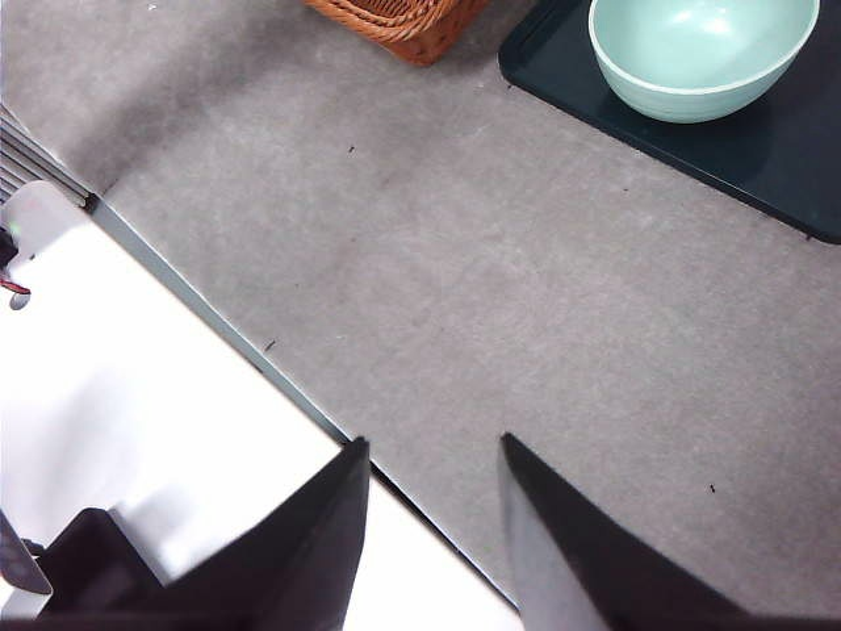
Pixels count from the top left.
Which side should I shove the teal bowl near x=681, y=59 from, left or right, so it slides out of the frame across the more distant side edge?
Right.
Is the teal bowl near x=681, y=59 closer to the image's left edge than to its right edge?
No.
